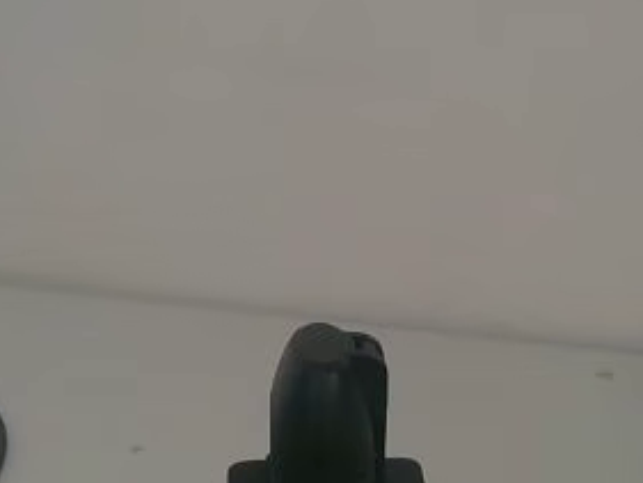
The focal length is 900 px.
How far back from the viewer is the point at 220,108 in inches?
22.28

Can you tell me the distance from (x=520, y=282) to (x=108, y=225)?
276 mm

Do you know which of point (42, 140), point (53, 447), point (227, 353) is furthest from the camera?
point (42, 140)

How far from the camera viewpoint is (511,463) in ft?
1.404

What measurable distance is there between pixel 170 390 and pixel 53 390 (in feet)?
0.207

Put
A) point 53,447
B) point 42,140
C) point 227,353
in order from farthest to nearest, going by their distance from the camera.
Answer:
1. point 42,140
2. point 227,353
3. point 53,447

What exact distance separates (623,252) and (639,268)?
1.4 centimetres

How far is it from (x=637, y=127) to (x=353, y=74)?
6.54 inches

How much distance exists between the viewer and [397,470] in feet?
0.538

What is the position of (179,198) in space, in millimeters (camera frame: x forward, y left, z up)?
(595, 94, 28)

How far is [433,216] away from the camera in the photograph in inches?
22.43

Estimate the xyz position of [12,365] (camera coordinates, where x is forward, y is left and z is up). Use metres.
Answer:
(0.498, 0.174, -0.070)

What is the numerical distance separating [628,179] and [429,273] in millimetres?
132

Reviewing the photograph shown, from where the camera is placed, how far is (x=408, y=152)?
1.825 feet

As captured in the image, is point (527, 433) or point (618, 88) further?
point (618, 88)

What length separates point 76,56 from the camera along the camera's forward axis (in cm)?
56.6

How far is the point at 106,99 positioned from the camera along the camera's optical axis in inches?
22.64

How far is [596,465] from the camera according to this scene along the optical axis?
0.432m

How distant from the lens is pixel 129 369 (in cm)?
49.5

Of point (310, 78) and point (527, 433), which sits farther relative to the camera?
point (310, 78)

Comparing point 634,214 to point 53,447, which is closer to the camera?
point 53,447

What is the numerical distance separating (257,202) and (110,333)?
12.9 cm

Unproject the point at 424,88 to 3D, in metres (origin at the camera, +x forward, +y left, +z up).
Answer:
(0.539, -0.060, 0.089)
